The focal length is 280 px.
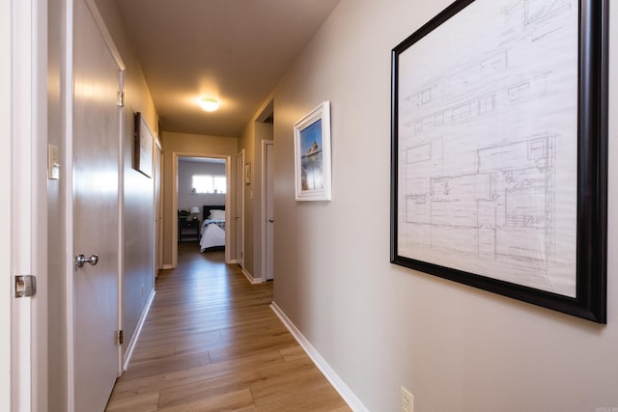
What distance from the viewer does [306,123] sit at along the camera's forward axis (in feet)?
7.07

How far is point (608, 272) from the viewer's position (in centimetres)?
64

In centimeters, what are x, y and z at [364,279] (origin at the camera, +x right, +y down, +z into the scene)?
(30, 40, 153)

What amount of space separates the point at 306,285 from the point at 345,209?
2.92 feet

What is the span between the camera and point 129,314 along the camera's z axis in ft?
7.02

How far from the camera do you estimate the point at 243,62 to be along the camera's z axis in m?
2.48

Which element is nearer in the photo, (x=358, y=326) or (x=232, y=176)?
(x=358, y=326)

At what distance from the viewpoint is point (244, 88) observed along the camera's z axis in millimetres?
3059

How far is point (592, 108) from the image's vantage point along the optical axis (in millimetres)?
642

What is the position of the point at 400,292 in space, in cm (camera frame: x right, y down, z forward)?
(41, 40, 127)

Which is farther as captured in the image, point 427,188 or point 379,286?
point 379,286

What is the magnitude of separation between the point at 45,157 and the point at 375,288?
1.40 metres

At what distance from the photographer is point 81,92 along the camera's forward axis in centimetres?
120

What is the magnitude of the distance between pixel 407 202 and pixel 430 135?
0.93 feet

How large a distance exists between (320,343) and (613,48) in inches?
81.2

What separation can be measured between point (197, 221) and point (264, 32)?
23.6 ft

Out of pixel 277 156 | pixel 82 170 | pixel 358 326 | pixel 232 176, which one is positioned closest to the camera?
pixel 82 170

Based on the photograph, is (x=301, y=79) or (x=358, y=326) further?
(x=301, y=79)

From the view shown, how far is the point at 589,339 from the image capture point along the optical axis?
669mm

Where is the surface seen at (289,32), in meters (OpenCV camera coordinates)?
(-0.15, -1.30, 2.08)

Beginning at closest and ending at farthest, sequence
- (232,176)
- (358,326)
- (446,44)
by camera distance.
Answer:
(446,44) < (358,326) < (232,176)

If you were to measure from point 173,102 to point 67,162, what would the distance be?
2810 mm

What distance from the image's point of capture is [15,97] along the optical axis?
75 centimetres
